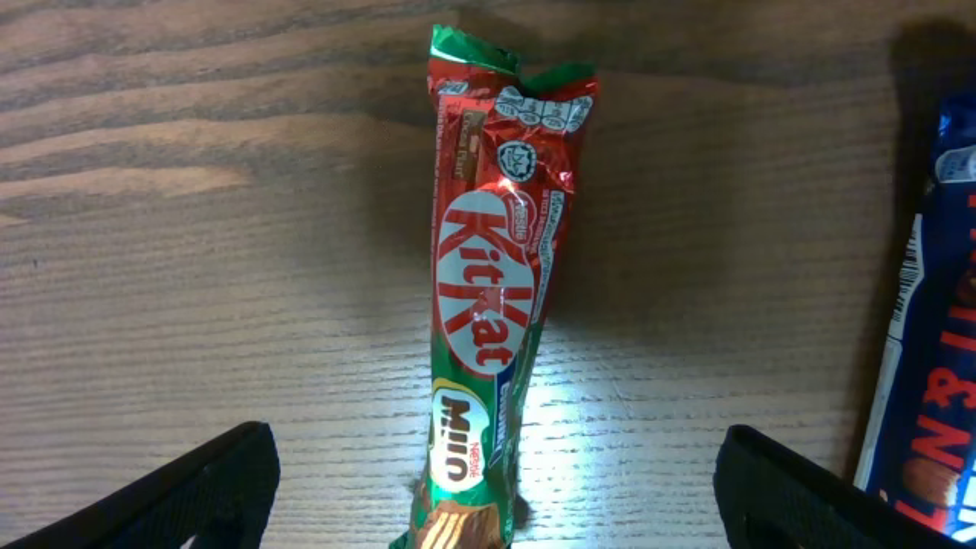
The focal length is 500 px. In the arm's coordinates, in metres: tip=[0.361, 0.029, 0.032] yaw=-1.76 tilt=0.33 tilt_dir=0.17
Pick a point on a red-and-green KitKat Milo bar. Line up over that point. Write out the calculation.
Red-and-green KitKat Milo bar: pixel (496, 290)
Where the gripper would land: (496, 414)
Offset right in the picture ≈ 0.000 m
Offset up in the picture ≈ 0.028 m
Picture right, in the arm's axes = (cos(yaw), sin(yaw)) = (cos(-1.76), sin(-1.76)) = (-0.188, -0.982)
Picture up, in the arm's axes = (-sin(yaw), cos(yaw)) = (0.982, -0.188)
Move = offset right × picture right + offset up × picture up = 0.000 × (-0.188, -0.982) + 0.028 × (0.982, -0.188) = (0.027, -0.005) m
Goal = tip + move = (0.361, 0.029) + (0.027, -0.005) = (0.388, 0.024) m
Length of the move = √(0.027² + (-0.005)²) = 0.027 m
Lined up already (within 0.02 m)? 0.027 ≥ 0.02, so no
